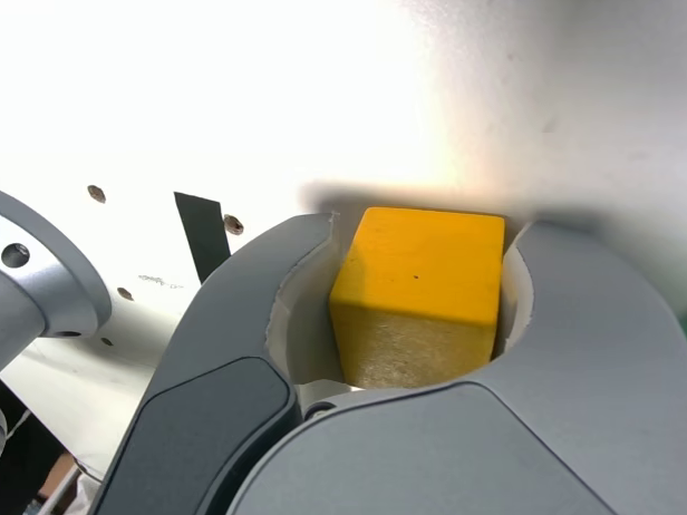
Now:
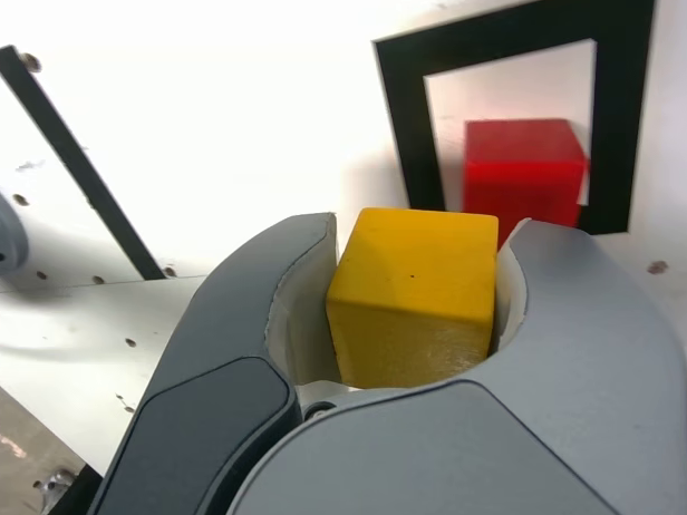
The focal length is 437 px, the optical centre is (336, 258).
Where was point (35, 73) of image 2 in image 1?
[230, 233]
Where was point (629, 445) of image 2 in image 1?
on the gripper
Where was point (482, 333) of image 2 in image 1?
on the gripper
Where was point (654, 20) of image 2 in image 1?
out of view
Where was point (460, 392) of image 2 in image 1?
on the gripper
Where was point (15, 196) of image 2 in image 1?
[119, 288]
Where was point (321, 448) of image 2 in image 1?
on the gripper
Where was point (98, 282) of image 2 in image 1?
hidden
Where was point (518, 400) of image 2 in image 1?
on the gripper
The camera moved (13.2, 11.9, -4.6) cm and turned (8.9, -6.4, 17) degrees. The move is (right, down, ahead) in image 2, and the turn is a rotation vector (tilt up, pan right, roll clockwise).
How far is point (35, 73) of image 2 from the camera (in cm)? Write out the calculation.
Same point in image 1: (230, 233)
Lens distortion: small
Corrected for the turn = (230, 233) rotated by (-8.9, 6.4, -17) degrees = (287, 325)
Disparity in x = 287 - 35 = 252 px
Pixels from centre = 287 - 336 = -49 px
Depth = (focal length * move right - pixels from centre * move ahead) / disparity = (437 * 13.2 - (-49) * (-4.6)) / 252 = (5768.4 - 225.4) / 252 = 5543 / 252 = 22.0 cm
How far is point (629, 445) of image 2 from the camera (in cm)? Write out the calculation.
Same point in image 1: it moves with the camera, so can't triangulate
Depth ≈ 5.3 cm
